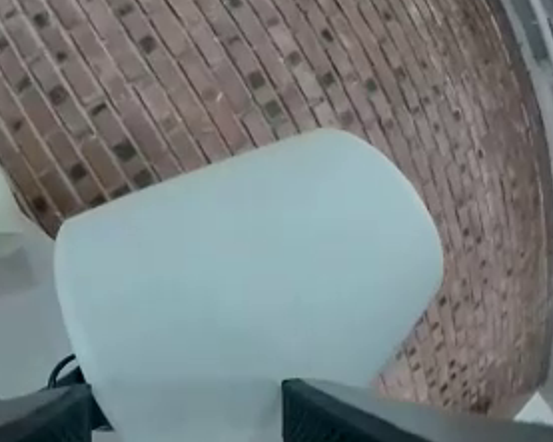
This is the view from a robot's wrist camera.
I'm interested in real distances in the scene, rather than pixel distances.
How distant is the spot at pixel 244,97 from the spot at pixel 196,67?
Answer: Around 135 mm.
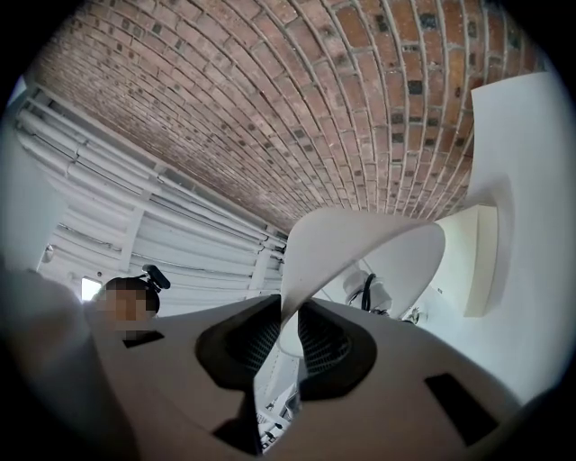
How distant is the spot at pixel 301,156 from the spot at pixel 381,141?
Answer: Around 356 mm.
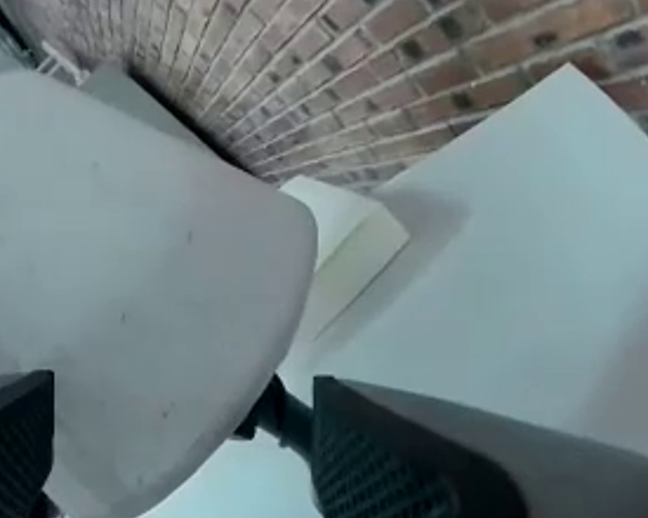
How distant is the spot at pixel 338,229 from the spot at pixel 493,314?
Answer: Around 202 mm.
